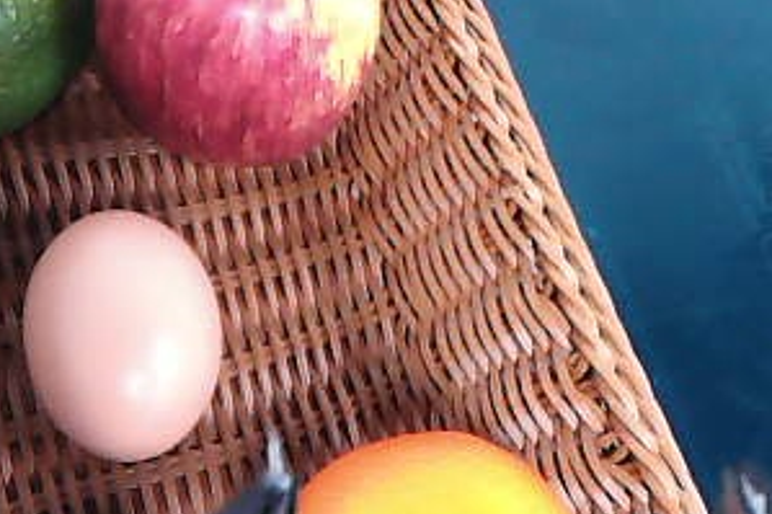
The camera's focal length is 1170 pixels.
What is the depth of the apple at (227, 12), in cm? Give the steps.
True span: about 6.7 cm
Endpoints: (100, 7), (379, 19)
Span in the image = sqrt((379 - 100)^2 + (19 - 7)^2) = 279 px
Depth = focal length * true span / span in the image = 1170 * 6.7 / 279 = 28.1 cm
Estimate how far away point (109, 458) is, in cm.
26.9
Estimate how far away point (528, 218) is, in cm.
29.7
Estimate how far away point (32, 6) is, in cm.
28.2
